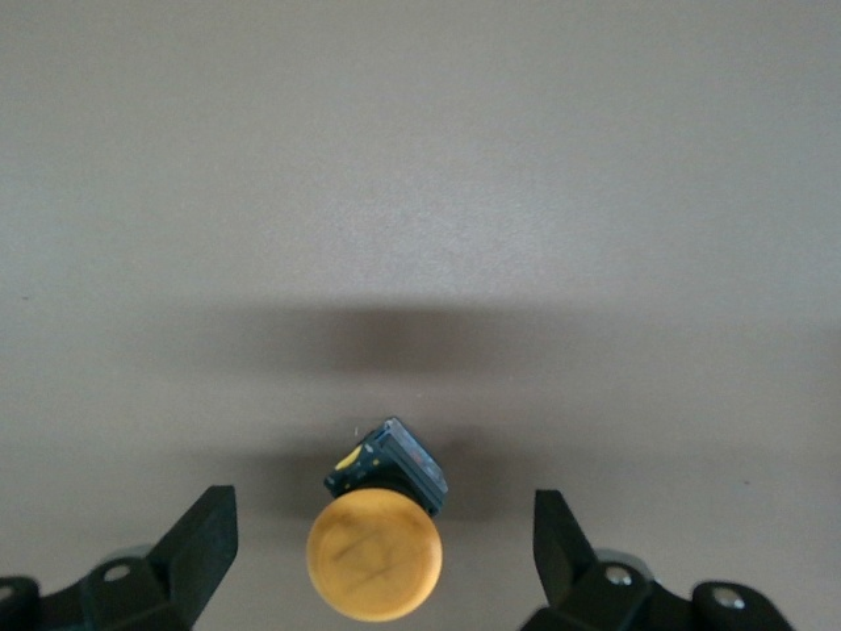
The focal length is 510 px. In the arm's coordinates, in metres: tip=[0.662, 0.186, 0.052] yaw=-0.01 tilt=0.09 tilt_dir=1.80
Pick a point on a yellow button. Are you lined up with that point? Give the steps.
Yellow button: pixel (377, 531)
Spot straight below the gripper: (390, 502)
Offset right in the image ~ -0.002 m
Offset up in the image ~ 0.001 m
Image right, in the arm's axes = (cos(yaw), sin(yaw)) = (cos(-0.01), sin(-0.01)) = (1.000, -0.010)
Image up, in the arm's axes = (-sin(yaw), cos(yaw)) = (0.010, 1.000)
Move = offset right * image right + offset up * image up = -0.002 * (1.000, -0.010) + 0.001 * (0.010, 1.000) = (-0.002, 0.001) m
New position = tip + move = (0.662, 0.186) + (-0.002, 0.001) = (0.660, 0.187) m
Length of the move = sqrt((-0.002)**2 + 0.001**2) = 0.002 m
Lined up (within 0.02 m)? 0.002 < 0.02, so yes
